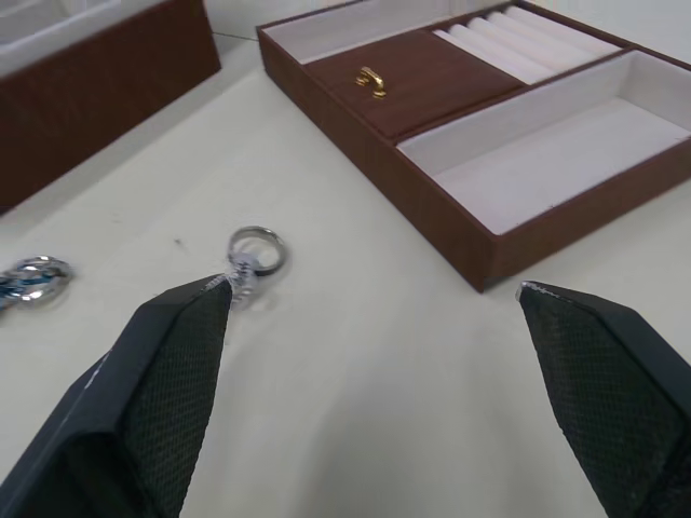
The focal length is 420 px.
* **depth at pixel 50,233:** 7.5 inches
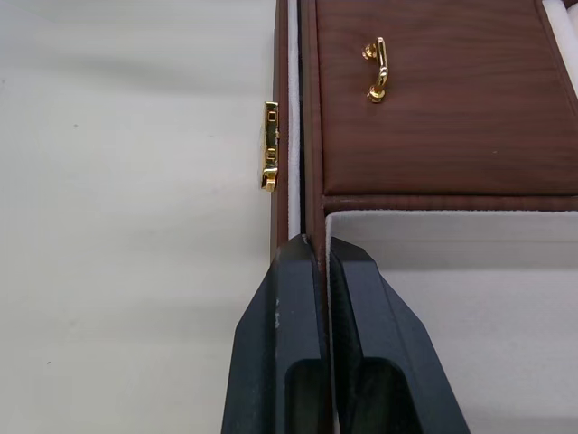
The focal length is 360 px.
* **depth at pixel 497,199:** 3.6 inches
